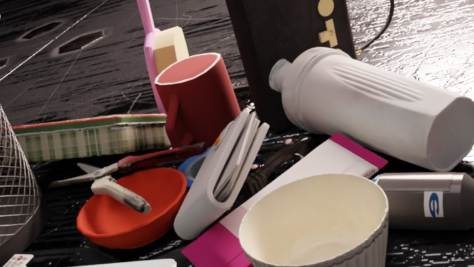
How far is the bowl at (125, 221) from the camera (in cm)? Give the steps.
Opposite edges: (79, 231), (185, 178)
Physical size parallel to the image plane ≈ 12.4 cm
Size in pixels = √((185 - 79)² + (231 - 178)²) = 119 px
Focal length ≈ 620 px
Depth = focal length × physical size / size in pixels = 620 × 12.4 / 119 = 64.6 cm
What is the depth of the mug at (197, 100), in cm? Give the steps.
Opposite edges: (183, 59), (210, 144)
Physical size parallel to the image plane ≈ 10.9 cm
Size in pixels = √((210 - 183)² + (144 - 59)²) = 89 px
Depth = focal length × physical size / size in pixels = 620 × 10.9 / 89 = 75.9 cm
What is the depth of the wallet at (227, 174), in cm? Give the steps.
Opposite edges: (252, 111), (188, 240)
Physical size parallel to the image plane ≈ 13.6 cm
Size in pixels = √((252 - 188)² + (240 - 111)²) = 144 px
Depth = focal length × physical size / size in pixels = 620 × 13.6 / 144 = 58.6 cm
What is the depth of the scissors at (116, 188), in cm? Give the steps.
Opposite edges: (50, 186), (204, 143)
Physical size parallel to the image plane ≈ 17.3 cm
Size in pixels = √((204 - 50)² + (186 - 143)²) = 160 px
Depth = focal length × physical size / size in pixels = 620 × 17.3 / 160 = 67.0 cm
